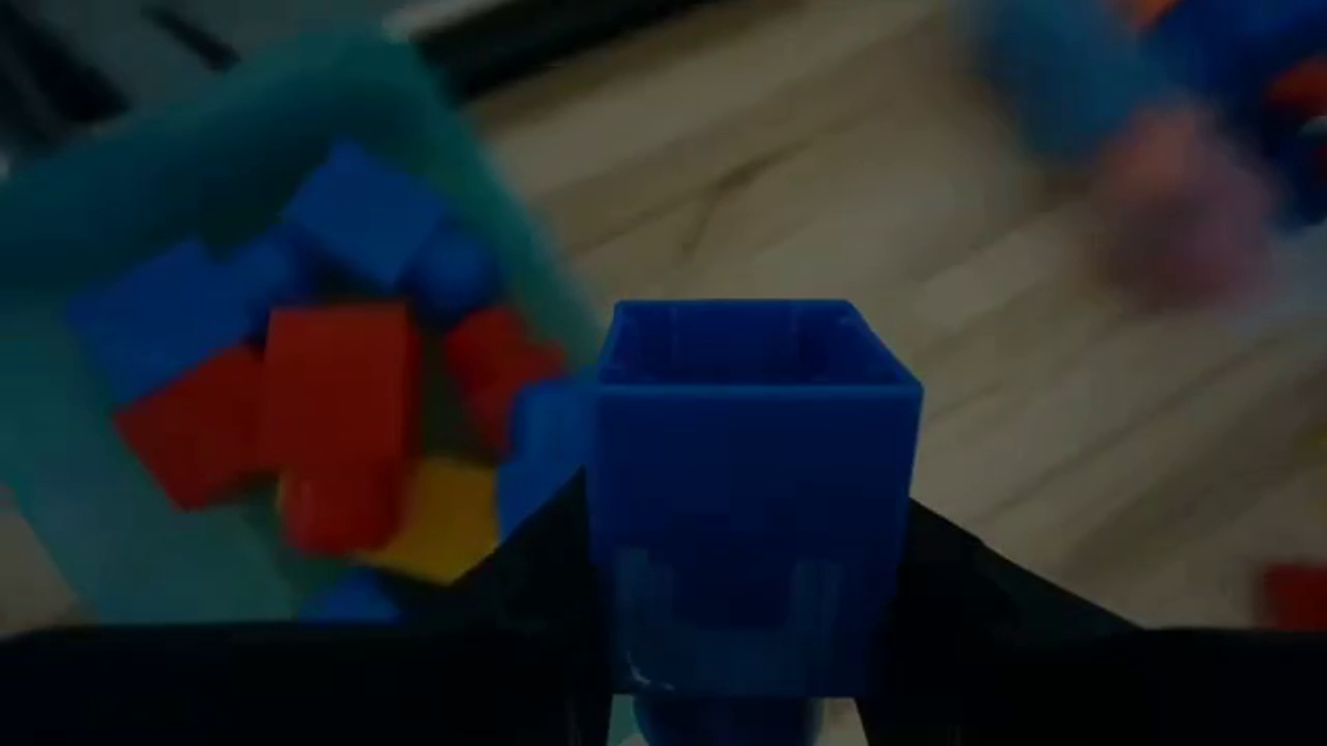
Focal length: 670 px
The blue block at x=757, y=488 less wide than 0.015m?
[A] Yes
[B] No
B
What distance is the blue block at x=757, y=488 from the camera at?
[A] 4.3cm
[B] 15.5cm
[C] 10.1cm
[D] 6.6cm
D
